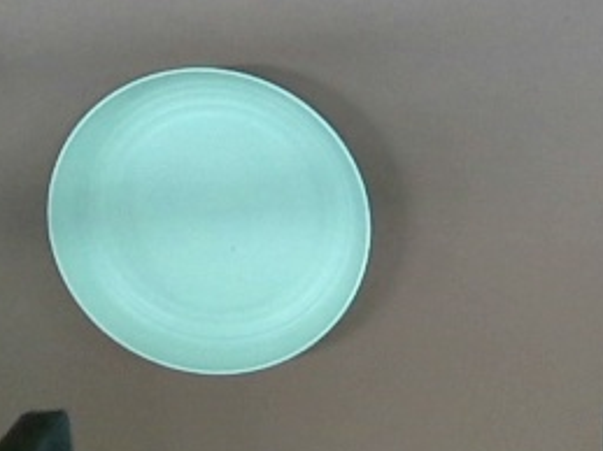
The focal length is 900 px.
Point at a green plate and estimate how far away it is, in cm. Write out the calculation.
Position in the image: (210, 224)
Endpoints: (50, 220), (369, 220)
Apparent span = 369 - 50 = 319 px
Physical span ≈ 22.2 cm
Depth = focal length * physical span / apparent span = 900 * 22.2 / 319 = 62.6 cm
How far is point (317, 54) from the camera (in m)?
0.620
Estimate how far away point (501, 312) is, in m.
0.657
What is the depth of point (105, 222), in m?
0.639
